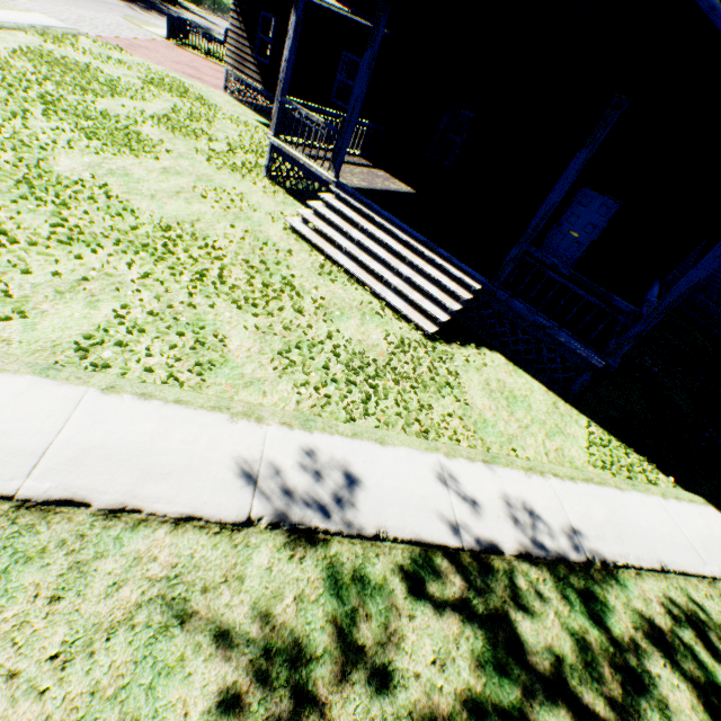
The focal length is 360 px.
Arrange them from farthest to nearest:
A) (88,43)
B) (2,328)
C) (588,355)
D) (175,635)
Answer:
(88,43)
(588,355)
(2,328)
(175,635)

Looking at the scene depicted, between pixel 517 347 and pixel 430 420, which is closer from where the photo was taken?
pixel 430 420

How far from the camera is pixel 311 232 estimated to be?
8.39 metres

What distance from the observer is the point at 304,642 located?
2.73 metres

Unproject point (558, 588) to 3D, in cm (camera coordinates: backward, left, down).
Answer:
(-388, -213, 245)

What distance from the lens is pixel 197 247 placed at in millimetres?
6395

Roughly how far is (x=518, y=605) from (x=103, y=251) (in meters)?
7.03

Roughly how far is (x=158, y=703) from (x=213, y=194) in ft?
29.2

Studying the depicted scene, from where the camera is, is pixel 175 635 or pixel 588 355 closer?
pixel 175 635

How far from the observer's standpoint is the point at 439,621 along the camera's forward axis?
10.5 ft

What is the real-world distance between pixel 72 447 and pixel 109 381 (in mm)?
813

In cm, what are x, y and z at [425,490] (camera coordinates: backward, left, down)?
(-420, -75, 152)

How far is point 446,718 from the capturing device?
8.87 feet

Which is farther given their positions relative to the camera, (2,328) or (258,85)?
(258,85)

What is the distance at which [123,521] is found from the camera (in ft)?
9.45

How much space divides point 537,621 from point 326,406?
3.18m

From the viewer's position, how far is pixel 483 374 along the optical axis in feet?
22.4

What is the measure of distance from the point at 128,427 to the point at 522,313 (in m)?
6.75

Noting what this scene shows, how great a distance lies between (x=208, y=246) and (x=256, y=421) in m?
4.09

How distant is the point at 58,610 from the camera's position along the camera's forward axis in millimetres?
2377

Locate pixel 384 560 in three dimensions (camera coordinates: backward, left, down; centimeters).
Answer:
(-341, -23, 189)

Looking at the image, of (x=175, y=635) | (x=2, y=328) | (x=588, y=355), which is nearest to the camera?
(x=175, y=635)

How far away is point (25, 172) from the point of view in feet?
20.1
